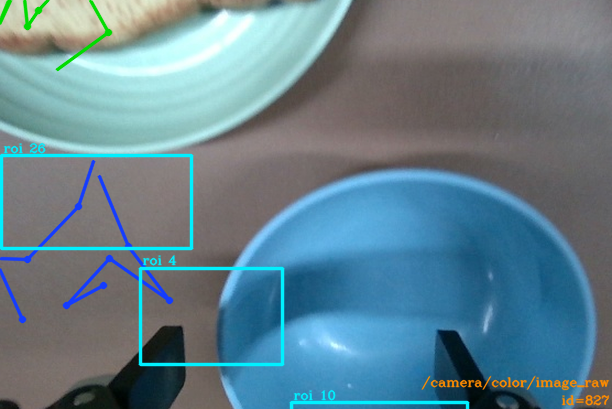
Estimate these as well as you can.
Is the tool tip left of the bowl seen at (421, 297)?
Yes.
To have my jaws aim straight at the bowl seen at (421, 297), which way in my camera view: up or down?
Up.
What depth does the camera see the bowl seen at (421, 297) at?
Approx. 0.198 m.
